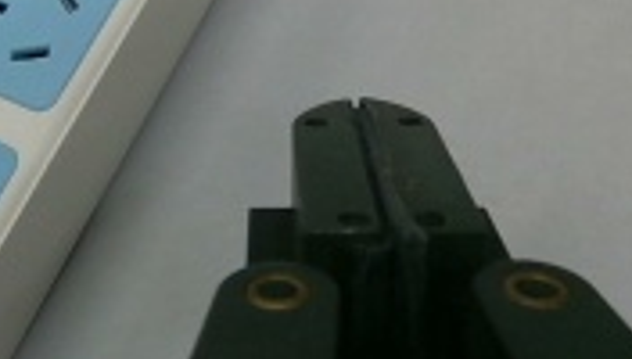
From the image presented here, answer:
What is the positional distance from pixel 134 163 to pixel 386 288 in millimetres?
104

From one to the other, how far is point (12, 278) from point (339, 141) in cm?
7.6

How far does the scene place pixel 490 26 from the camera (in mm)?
178

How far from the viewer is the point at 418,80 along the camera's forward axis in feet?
0.573

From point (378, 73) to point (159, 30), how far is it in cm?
5.0

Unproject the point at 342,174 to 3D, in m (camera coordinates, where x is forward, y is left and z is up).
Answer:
(0.094, -0.003, 0.001)

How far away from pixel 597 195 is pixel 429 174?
0.083m

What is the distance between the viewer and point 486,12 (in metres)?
0.179

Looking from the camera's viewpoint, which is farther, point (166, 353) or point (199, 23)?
point (199, 23)

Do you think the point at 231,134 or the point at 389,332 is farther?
the point at 231,134

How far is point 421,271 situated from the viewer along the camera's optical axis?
8.1 cm

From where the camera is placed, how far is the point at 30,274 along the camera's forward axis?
0.498 feet

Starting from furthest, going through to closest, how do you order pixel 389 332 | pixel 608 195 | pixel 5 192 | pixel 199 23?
pixel 199 23
pixel 608 195
pixel 5 192
pixel 389 332

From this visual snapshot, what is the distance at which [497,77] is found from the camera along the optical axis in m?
0.173

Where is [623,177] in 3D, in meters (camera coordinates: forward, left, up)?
(0.164, -0.064, 0.001)

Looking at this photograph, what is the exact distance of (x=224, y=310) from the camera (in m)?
0.071

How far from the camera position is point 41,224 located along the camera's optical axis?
0.149 meters

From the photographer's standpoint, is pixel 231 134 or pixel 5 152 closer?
pixel 5 152

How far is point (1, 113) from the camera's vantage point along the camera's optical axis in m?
0.146

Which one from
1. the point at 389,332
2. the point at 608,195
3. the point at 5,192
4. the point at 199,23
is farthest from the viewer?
the point at 199,23

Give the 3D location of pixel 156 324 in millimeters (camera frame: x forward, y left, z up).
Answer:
(161, 33, -29)

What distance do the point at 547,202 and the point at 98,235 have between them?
0.312ft

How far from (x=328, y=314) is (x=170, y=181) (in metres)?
0.106
